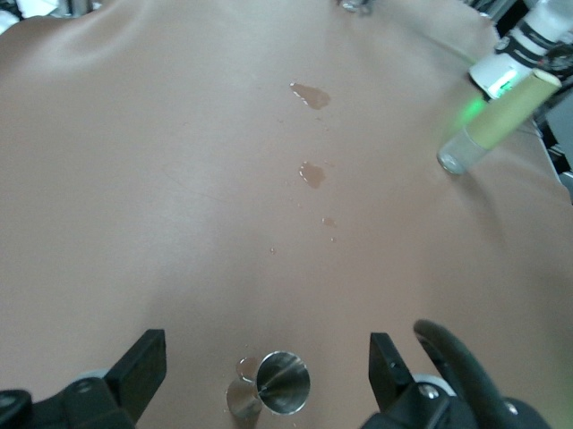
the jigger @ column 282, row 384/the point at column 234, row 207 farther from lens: point at column 234, row 207
